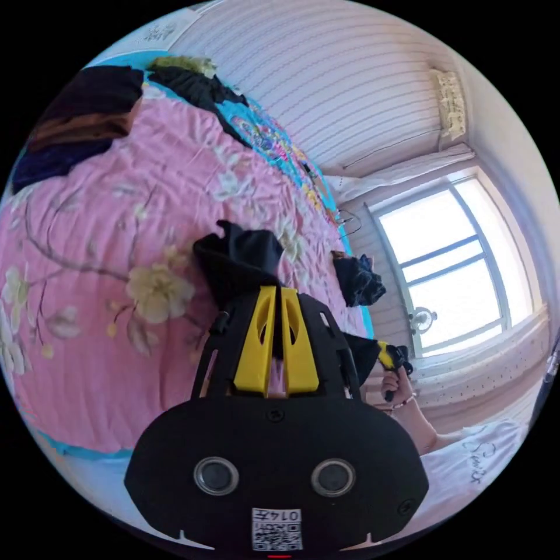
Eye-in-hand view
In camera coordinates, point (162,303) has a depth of 0.175 meters.
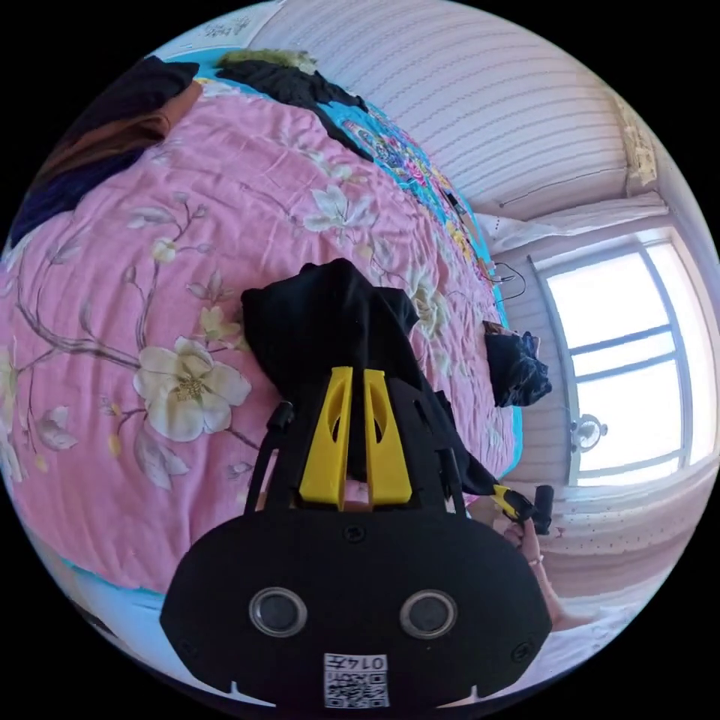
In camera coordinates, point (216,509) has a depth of 0.120 meters.
